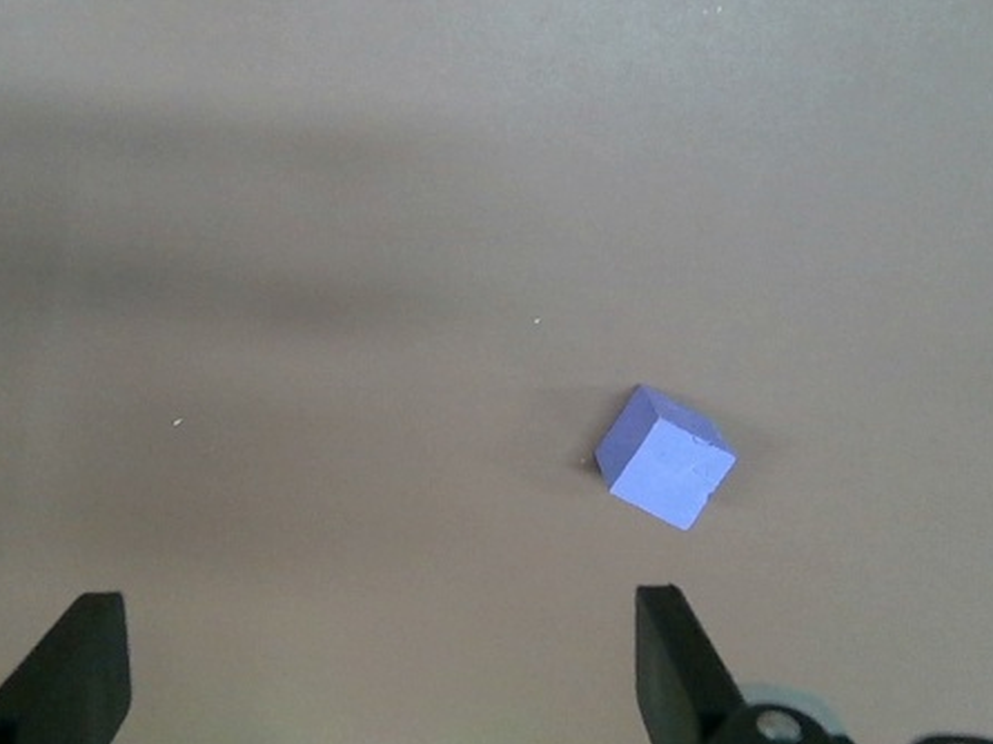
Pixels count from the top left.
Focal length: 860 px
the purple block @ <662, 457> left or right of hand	right
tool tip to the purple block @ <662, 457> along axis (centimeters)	36
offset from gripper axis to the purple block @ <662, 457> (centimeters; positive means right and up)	15, -9
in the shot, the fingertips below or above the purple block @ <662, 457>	below
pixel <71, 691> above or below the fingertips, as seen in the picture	below
